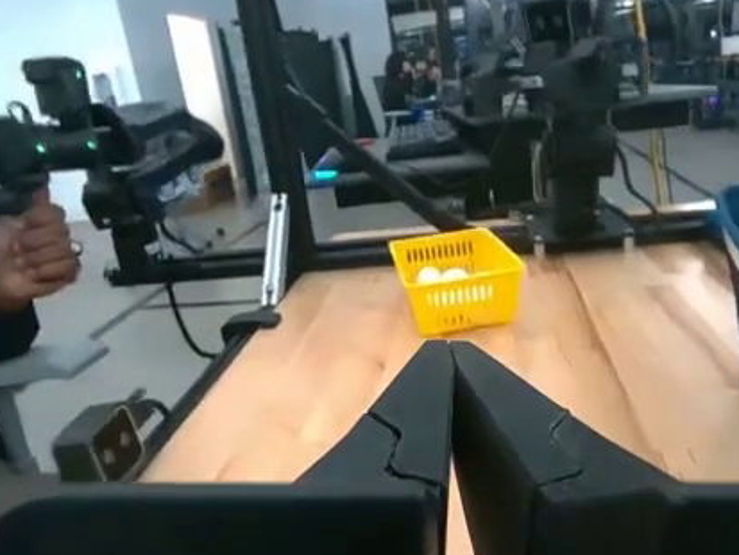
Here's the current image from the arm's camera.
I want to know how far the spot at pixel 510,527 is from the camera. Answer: Approximately 71 mm.
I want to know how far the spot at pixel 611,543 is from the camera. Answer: Approximately 46 mm.
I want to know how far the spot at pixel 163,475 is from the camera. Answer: Approximately 407 mm.
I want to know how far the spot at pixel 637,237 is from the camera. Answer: Approximately 697 mm.
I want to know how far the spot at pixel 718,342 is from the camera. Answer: Approximately 457 mm.
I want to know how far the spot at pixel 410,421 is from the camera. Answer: Approximately 73 mm.
